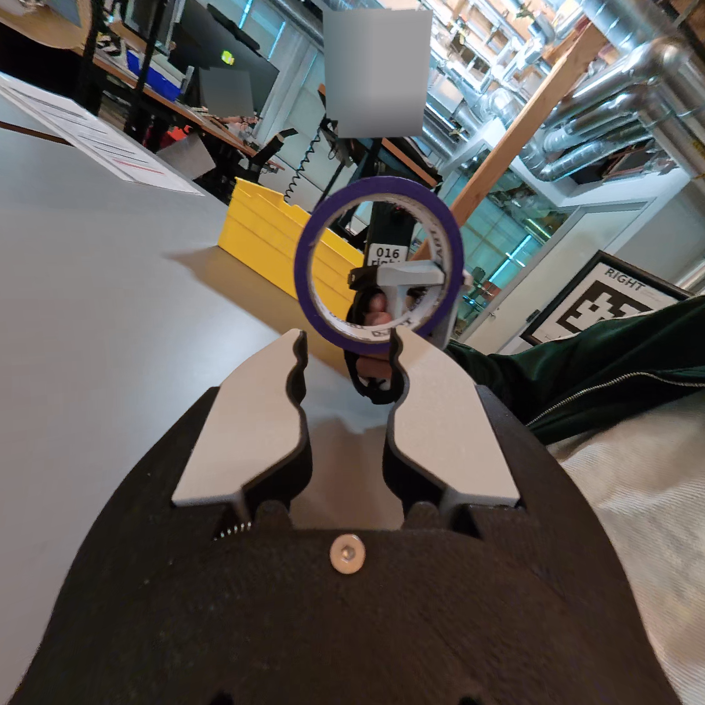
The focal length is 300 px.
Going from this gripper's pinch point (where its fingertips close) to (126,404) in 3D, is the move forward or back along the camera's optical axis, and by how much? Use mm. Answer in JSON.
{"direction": "forward", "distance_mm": 32}

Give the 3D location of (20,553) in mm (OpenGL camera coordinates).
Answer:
(-121, -74, -108)

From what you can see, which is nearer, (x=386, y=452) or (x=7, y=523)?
(x=386, y=452)

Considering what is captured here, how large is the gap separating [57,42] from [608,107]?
3160mm

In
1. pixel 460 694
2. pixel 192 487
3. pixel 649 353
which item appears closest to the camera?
pixel 460 694

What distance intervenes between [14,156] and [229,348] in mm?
314

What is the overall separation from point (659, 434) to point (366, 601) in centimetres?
34.5

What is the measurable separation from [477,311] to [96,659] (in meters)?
5.361

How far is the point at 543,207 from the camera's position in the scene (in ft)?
15.124

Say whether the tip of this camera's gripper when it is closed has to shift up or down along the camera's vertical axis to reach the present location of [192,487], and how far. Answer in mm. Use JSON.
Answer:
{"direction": "down", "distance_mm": 39}

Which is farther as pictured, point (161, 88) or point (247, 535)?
point (161, 88)

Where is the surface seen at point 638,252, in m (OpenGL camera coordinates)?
(2.422, 0.844, -2.503)

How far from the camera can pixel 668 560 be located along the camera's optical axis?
0.208 m

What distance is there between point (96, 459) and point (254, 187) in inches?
17.75

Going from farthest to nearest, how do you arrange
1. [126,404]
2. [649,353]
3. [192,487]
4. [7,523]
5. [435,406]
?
[649,353] → [126,404] → [7,523] → [435,406] → [192,487]

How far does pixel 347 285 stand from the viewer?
456mm

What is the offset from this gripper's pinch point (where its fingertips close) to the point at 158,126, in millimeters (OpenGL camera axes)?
(-1678, 1943, -2416)

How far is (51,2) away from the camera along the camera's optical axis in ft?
0.761

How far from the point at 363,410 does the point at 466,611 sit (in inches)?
11.64

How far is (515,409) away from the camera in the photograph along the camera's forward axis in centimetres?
39.5

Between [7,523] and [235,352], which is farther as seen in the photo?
[235,352]

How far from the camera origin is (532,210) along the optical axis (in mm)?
4910

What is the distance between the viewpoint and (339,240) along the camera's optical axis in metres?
0.617

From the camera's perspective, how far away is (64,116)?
49.3cm

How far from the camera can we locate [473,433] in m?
0.076

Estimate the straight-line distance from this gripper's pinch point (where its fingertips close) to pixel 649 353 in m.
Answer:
0.345

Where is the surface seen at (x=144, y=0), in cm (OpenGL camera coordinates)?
(-76.2, 128.7, -108.3)
